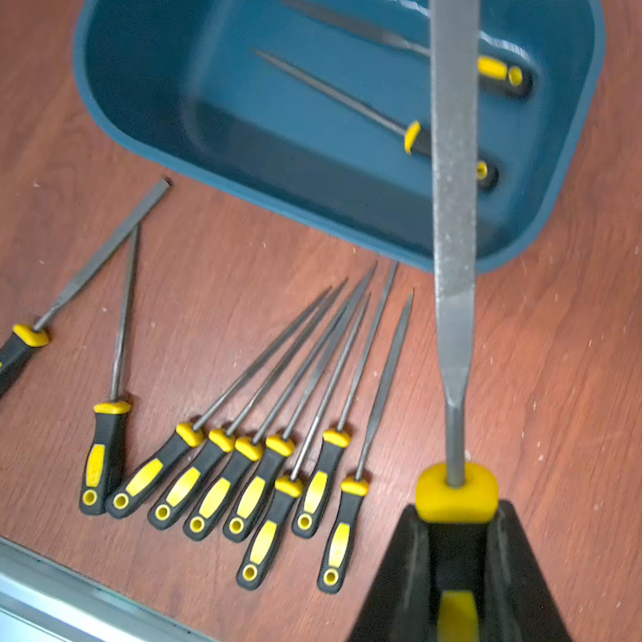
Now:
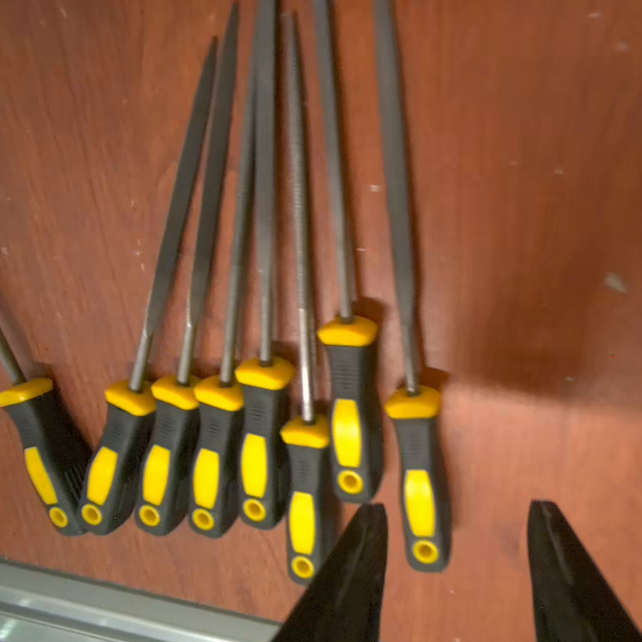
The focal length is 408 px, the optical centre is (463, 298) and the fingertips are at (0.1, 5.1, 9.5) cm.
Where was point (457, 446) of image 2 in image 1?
[368, 518]
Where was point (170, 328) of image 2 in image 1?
[231, 401]
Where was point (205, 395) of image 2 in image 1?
[240, 446]
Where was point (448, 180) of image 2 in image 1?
[409, 383]
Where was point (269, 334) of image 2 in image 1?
[292, 424]
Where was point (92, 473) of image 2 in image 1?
[139, 473]
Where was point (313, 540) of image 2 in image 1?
[265, 555]
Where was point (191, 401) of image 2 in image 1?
[230, 447]
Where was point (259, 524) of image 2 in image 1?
[233, 536]
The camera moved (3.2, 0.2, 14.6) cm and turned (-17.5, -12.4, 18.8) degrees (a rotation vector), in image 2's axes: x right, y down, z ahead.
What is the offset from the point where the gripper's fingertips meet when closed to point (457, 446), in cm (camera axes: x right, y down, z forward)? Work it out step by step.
Same point in image 1: (368, 518)
Lens distortion: small, but non-square pixels can throw off triangulation
Depth ~ 14.2 cm
Right of the camera ~ -0.2 cm
Down from the camera ~ 4.8 cm
From the fingertips = (right, down, depth) - fingertips = (-0.2, 4.8, 14.2) - (0.1, 5.1, 9.5) = (-0.3, -0.3, 4.7) cm
Would the fingertips close on that exact spot? no
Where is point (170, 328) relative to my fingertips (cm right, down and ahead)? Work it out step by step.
Same point in image 1: (231, 401)
Lens distortion: small
With the camera's turn undone = (231, 401) rotated by (17.5, 12.4, -18.8) degrees = (363, 320)
Shift in x = 363 - 170 = 193 px
Pixels from centre = 363 - 463 = -100 px
Depth = (focal length * move right - pixels from centre * move ahead) / shift = (408 * 3.2 - (-100) * 14.6) / 193 = (1305.6 - (-1460)) / 193 = 2765.6 / 193 = 14.3 cm
Right of the camera = (x - centre x) * depth / focal length = (170 - 463) * 14.3 / 408 = -10.3 cm
Down from the camera = (y - centre y) * depth / focal length = (328 - 298) * 14.3 / 408 = 1.1 cm
From the fingertips = (right, down, depth) - fingertips = (-10.3, 1.1, 14.3) - (0.1, 5.1, 9.5) = (-10.4, -4.0, 4.8) cm
Would the fingertips close on that exact spot? no
